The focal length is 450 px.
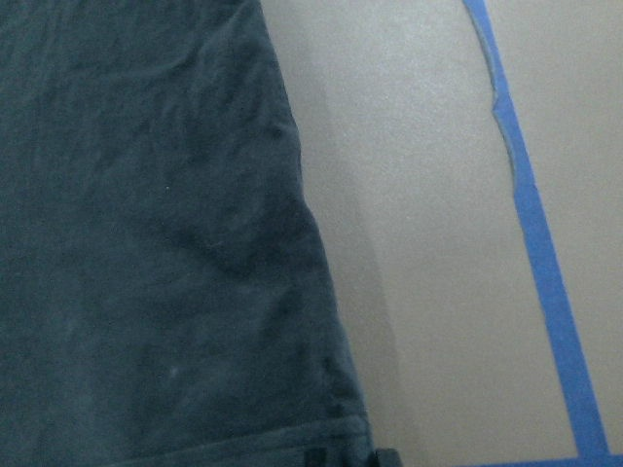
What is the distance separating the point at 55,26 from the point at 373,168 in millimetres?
209

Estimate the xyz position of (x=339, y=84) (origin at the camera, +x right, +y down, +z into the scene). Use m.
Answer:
(0.013, -0.070, 0.214)

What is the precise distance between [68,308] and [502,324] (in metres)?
0.178

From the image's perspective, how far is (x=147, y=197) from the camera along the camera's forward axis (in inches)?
8.10

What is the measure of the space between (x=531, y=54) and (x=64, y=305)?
0.234 metres

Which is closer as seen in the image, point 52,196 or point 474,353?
point 474,353

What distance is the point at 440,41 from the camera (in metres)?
0.212

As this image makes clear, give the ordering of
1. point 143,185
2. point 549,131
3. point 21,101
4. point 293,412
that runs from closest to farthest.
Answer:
1. point 293,412
2. point 549,131
3. point 143,185
4. point 21,101

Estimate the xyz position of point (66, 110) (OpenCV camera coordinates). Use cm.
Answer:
(-13.0, -6.4, 23.7)

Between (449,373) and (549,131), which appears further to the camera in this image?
(549,131)

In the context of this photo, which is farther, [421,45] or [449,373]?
[421,45]

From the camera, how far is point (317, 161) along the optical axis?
202 millimetres

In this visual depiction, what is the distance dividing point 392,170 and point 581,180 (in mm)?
74

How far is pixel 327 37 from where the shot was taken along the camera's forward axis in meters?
0.225

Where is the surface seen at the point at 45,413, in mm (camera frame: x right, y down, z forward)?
(-109, 74, 182)

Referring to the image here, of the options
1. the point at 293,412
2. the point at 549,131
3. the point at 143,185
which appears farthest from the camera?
the point at 143,185

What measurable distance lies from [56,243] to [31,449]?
0.284 feet

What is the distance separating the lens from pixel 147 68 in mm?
235

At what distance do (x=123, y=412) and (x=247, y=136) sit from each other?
0.407ft

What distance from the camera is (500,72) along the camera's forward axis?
0.658 feet

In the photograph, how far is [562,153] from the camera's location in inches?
7.21

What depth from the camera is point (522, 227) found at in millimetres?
176

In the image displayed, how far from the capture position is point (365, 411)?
0.157 m
